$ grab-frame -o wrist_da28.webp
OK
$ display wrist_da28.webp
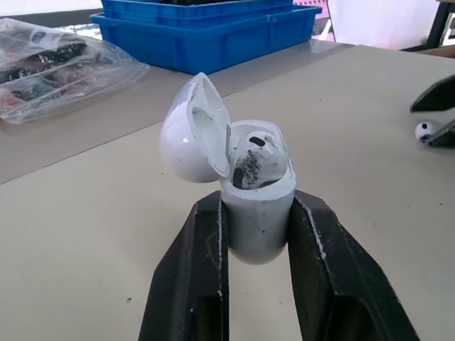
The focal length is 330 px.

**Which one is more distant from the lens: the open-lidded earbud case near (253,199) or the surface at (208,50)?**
surface at (208,50)

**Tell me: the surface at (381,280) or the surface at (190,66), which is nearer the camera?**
surface at (381,280)

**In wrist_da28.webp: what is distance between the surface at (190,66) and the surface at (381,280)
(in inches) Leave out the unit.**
16.0

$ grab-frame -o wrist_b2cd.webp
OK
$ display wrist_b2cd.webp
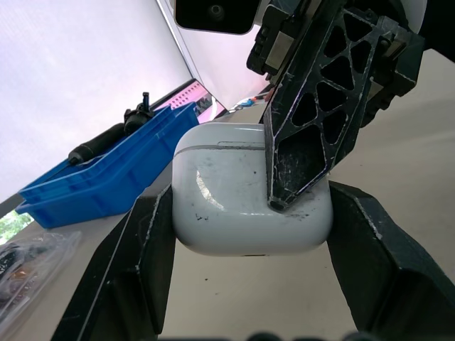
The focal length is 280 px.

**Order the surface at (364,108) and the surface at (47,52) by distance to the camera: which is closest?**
surface at (364,108)

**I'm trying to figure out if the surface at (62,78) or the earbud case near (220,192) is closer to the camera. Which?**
earbud case near (220,192)

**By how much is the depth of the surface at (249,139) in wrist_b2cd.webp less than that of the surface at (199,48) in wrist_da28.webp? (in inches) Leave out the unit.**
12.6

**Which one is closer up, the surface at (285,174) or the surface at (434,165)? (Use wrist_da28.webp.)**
surface at (285,174)

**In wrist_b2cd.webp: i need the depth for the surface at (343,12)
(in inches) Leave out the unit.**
3.6

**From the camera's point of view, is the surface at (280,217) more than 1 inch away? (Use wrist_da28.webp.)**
yes

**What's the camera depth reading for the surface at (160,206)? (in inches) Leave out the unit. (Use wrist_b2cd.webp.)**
3.1

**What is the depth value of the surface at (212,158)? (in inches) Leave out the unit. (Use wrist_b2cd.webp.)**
3.5

